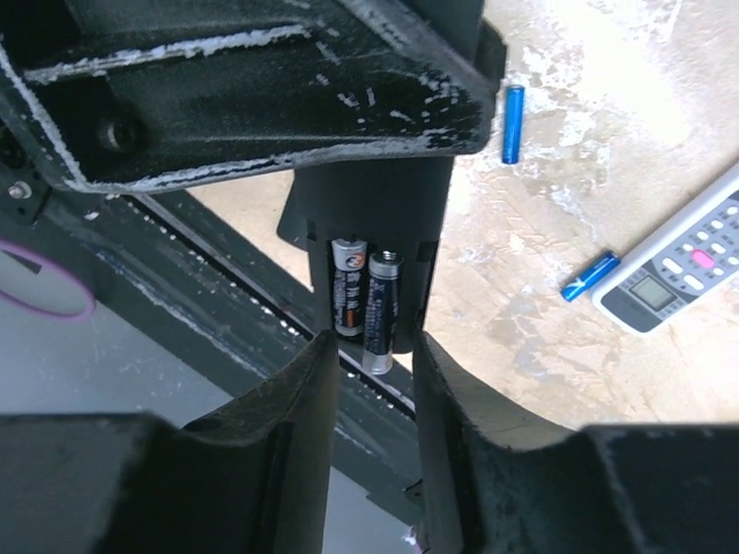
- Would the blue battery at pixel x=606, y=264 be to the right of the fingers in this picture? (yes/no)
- Yes
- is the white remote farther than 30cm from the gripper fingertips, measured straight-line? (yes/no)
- No
